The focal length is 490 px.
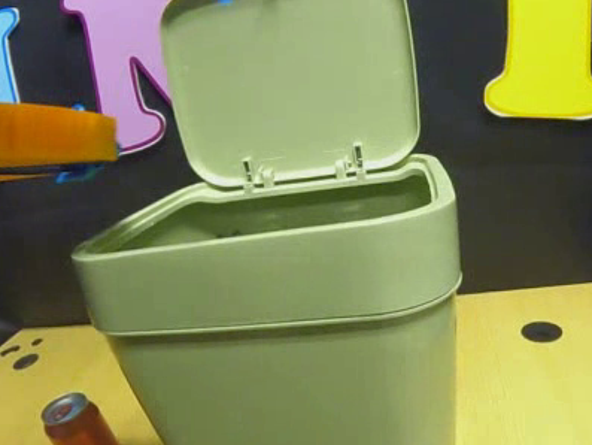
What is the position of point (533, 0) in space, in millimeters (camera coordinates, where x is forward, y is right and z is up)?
(452, 249, 307)

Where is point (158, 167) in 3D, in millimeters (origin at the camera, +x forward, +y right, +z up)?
(625, -184, 87)

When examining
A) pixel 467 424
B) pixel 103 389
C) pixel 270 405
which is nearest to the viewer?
pixel 270 405

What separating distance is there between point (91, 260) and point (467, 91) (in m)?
0.461

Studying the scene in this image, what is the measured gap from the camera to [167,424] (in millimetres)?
256

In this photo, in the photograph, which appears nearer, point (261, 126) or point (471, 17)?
point (261, 126)

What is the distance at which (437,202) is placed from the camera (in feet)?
0.679

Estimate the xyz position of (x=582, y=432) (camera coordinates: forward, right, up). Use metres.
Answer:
(0.362, 0.275, -0.224)

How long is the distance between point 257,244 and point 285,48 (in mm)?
225

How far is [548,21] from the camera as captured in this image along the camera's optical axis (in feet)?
1.506

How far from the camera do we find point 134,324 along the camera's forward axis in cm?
22.9

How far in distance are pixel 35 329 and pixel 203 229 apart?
2.359 ft

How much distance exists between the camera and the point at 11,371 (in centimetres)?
73.0

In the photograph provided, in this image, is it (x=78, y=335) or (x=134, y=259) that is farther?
(x=78, y=335)

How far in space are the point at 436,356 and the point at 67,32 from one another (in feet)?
2.074

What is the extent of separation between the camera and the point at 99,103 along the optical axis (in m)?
0.589

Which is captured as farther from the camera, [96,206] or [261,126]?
[96,206]

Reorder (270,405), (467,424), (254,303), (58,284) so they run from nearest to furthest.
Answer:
(254,303) < (270,405) < (467,424) < (58,284)

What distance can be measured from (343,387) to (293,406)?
31 millimetres

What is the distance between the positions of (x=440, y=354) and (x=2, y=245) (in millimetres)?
782

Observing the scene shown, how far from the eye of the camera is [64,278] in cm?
76.7

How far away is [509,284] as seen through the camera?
64.1cm

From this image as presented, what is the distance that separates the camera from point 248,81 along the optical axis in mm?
370
